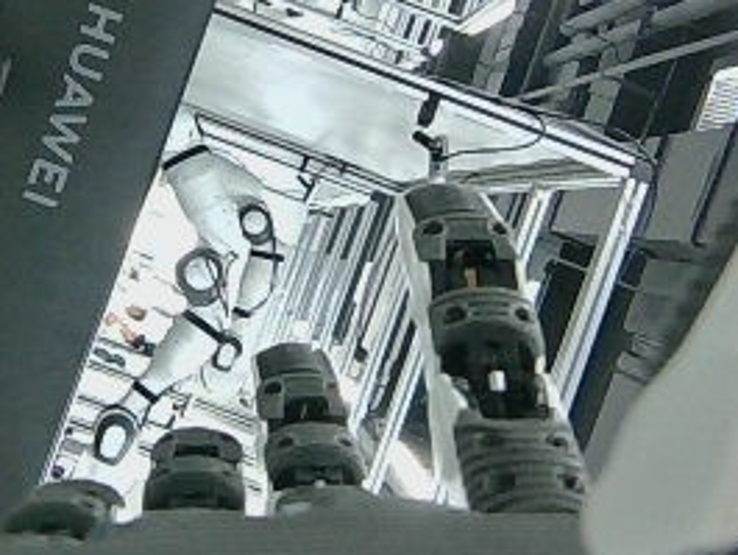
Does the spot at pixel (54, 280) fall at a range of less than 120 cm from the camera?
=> yes
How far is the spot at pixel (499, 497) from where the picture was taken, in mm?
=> 181 mm
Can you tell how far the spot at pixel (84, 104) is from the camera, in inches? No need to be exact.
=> 25 in
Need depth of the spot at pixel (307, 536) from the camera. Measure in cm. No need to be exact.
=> 11 cm
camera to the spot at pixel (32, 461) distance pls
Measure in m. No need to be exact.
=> 0.67 m
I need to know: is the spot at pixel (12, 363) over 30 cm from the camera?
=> yes
